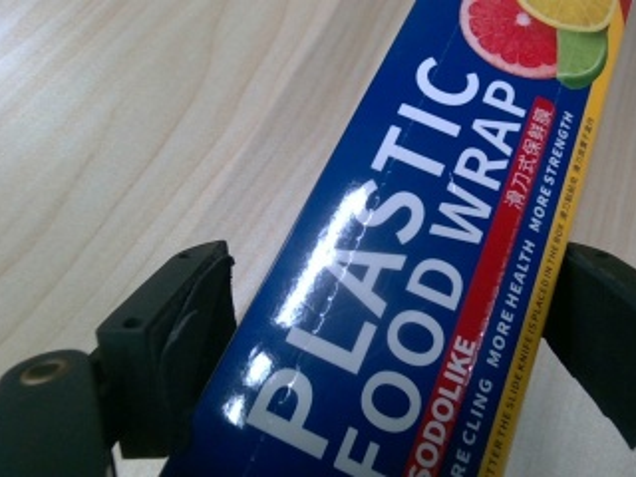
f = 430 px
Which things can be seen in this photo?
Plastic food wrap box, black gripper jaws, wood-grain surface
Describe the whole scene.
A long blue box of plastic food wrap lies diagonally between two black gripper jaws. It has large white lettering, a red stripe, a yellow edge and pictures of cut citrus fruit near the top. Behind it is a pale surface with a wood-grain pattern.
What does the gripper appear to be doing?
It seems to be picking up or holding the item positioned between its jaws.
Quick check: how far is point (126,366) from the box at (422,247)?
5.1 centimetres
